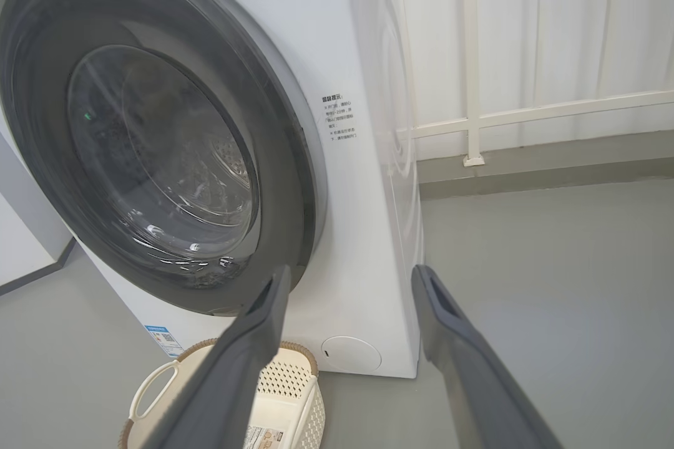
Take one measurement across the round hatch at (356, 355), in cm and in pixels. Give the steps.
Actual size ≈ 9.5 cm
Opposite edges: (324, 353), (380, 357)
Size in the image = √((380 − 324)² + (357 − 353)²) = 56 px
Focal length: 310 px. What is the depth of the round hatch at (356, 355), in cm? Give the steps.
Depth = focal length × actual size / size in the image = 310 × 9.5 / 56 = 52.6 cm
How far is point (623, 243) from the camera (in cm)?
68.6
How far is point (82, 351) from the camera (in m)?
0.80
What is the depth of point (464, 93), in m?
0.89
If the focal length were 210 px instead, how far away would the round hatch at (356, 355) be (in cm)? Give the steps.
Depth = focal length × actual size / size in the image = 210 × 9.5 / 56 = 35.6 cm
